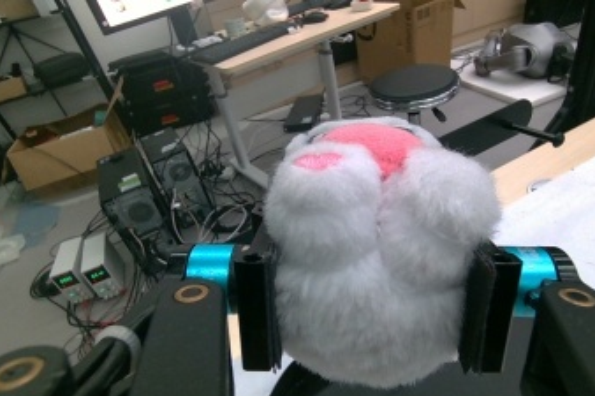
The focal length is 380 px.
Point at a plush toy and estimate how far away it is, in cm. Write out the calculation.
Position in the image: (382, 206)
Edge pixels: (267, 219), (464, 278)
Apparent size = √((464 − 267)² + (278 − 219)²) = 206 px
Actual size ≈ 4.5 cm
Depth = focal length × actual size ÷ apparent size = 380 × 4.5 ÷ 206 = 8.3 cm
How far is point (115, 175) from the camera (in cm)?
139.0
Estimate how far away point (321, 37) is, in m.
1.353
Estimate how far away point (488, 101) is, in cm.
212.6
